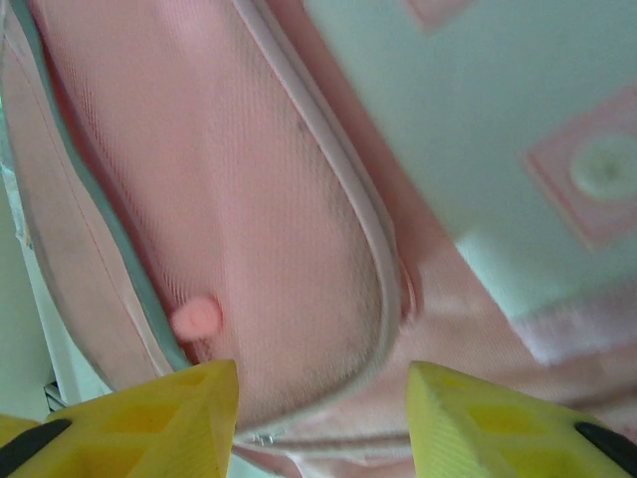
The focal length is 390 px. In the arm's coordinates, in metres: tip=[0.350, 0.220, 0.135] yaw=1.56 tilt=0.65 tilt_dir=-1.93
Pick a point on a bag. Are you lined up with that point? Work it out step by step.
Bag: pixel (224, 209)
Going straight down, the gripper lands at: (355, 350)
Gap right in the image ≈ -0.049 m
Gap up in the image ≈ 0.033 m
Image right, in the arm's axes = (cos(yaw), sin(yaw)) = (cos(1.56), sin(1.56)) = (0.011, 1.000)
Image up, in the arm's axes = (-sin(yaw), cos(yaw)) = (-1.000, 0.011)
Move = gap right × image right + gap up × image up = -0.049 × (0.011, 1.000) + 0.033 × (-1.000, 0.011) = (-0.034, -0.049) m
Goal = tip + move = (0.350, 0.220) + (-0.034, -0.049) = (0.316, 0.171) m
Distance to move = √((-0.034)² + (-0.049)²) = 0.060 m
Lined up (within 0.02 m)? 0.060 ≥ 0.02, so no
